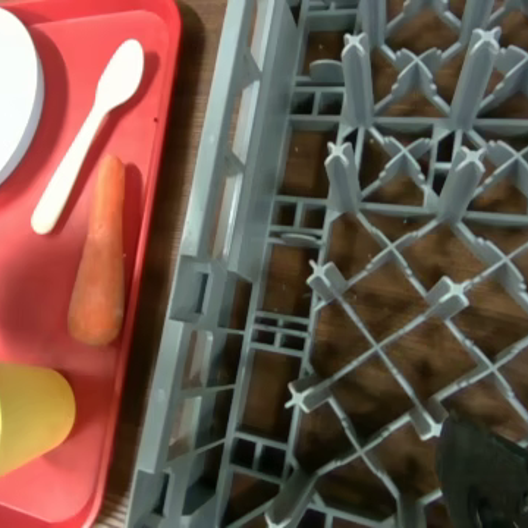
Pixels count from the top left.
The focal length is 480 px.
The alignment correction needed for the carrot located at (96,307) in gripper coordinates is 7.3 cm left and 7.8 cm down.
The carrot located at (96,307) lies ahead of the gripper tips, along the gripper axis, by 18.8 cm.
